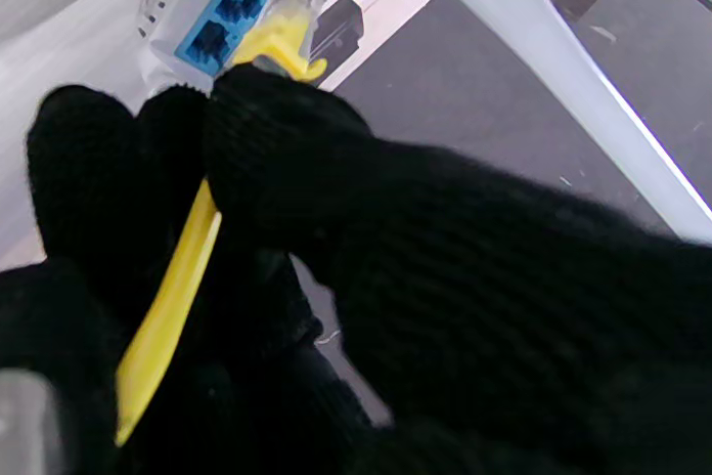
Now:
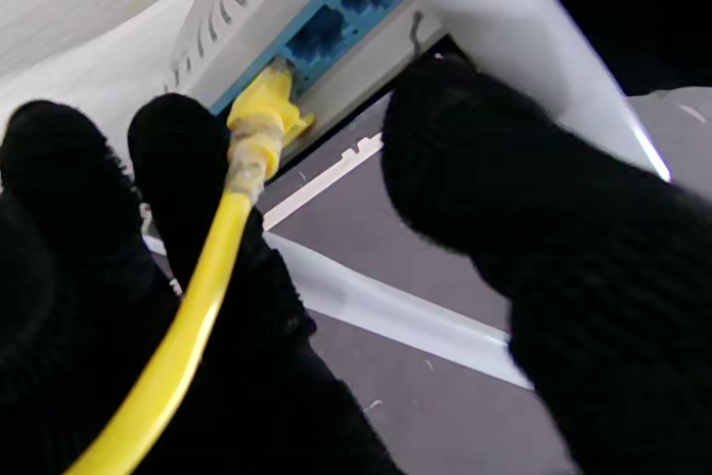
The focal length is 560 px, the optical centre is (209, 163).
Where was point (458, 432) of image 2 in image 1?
hidden
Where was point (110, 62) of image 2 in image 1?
[48, 47]
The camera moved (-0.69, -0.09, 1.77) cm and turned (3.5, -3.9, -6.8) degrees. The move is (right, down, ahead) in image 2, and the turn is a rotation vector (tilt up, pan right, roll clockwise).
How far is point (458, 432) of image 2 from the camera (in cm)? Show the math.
In image 1: hidden, so can't triangulate
Depth ≈ 42.1 cm
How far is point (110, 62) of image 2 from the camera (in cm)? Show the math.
In image 1: (48, 47)
Lens distortion: small
Without the rotation = (48, 47) rotated by (-3.5, 3.9, 6.8) degrees = (102, 68)
Disparity in x = 102 − 110 = -8 px, too small to triangulate
Depth ≈ 23.5 cm
